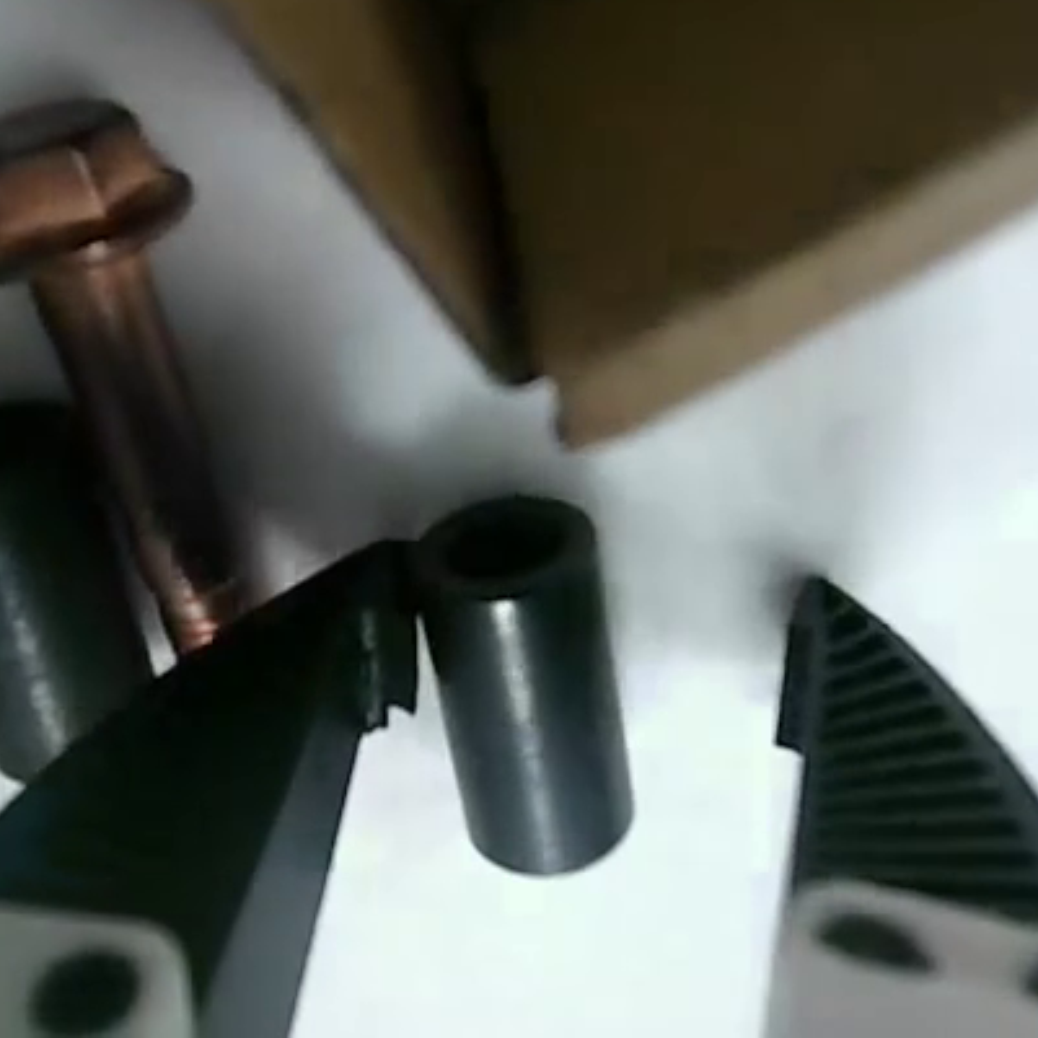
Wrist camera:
How far does the hex-headed flanged copper bolt at [112, 353] lie from the point of view of this shot (inches)? A rough figure will do. Number only.
4
What distance is there between the dark grey hollow cylindrical sleeve at [526, 689] and the hex-headed flanged copper bolt at [112, 353] (inches)? A rough figure will do. Number only.
2
